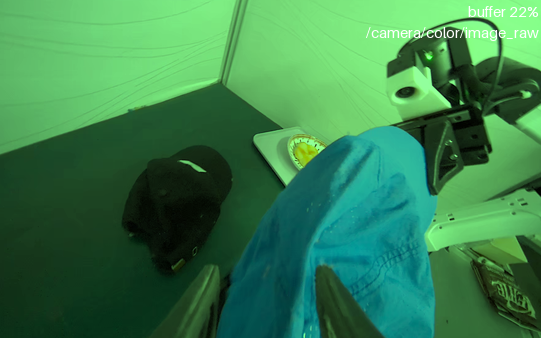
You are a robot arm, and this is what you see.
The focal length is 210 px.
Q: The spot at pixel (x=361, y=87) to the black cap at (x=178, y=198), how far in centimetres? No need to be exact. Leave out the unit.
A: 61
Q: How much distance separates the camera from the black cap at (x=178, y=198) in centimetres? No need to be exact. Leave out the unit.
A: 37
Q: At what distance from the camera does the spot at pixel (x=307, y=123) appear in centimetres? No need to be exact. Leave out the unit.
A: 80
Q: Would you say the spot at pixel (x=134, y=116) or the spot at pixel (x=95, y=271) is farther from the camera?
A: spot at pixel (x=134, y=116)
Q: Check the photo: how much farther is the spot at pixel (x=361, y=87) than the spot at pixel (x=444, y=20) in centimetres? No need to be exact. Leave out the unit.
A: 15
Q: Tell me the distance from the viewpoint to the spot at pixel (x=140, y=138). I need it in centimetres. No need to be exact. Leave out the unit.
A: 51
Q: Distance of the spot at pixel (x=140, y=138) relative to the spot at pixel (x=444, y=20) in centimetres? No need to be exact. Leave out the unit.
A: 81
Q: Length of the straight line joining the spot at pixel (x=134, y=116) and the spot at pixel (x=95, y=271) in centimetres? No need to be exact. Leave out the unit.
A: 37
